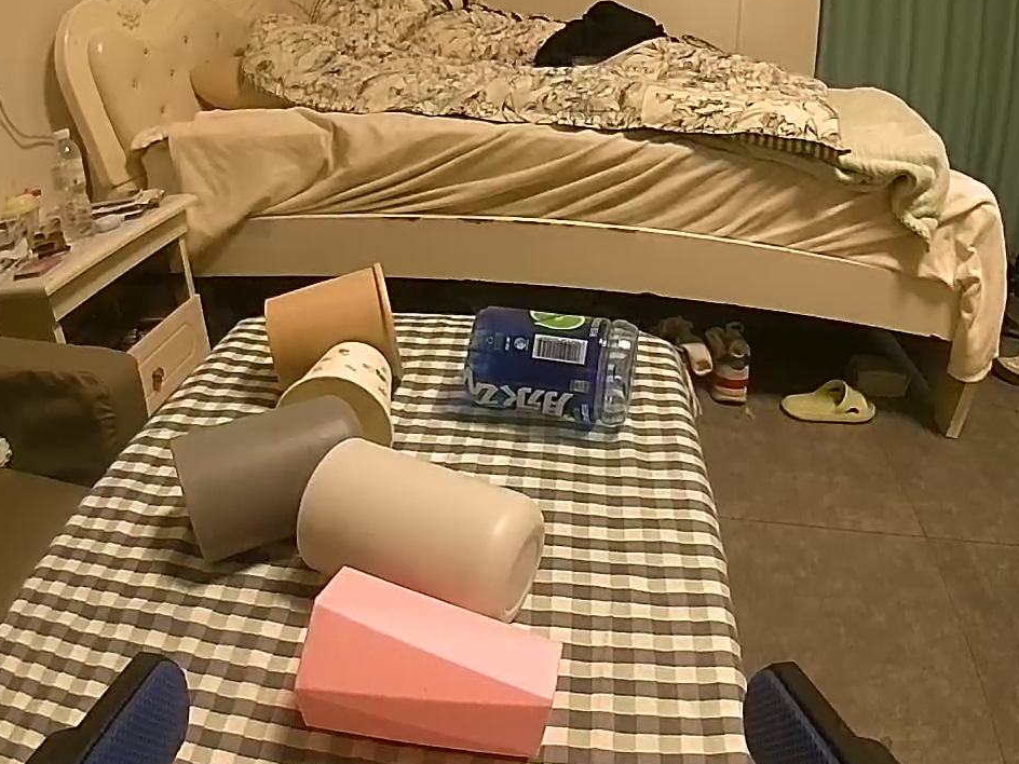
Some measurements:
Prompt: In this wrist-camera image, is the small printed paper cup at (352, 386) farther from the camera than the pink faceted cup at (429, 670) or closer to it?
Response: farther

Prompt: Which direction, right or left, gets the grey cup at (255, 478) over to the cream cup at (423, 527)?
Response: right

Prompt: Is the blue bottle pack narrow enough for fingers limited to a 1 inch opening?
Response: no

Prompt: To place the grey cup at (255, 478) at the pink faceted cup at (429, 670), which direction across the image would it travel, left or right?
Response: right

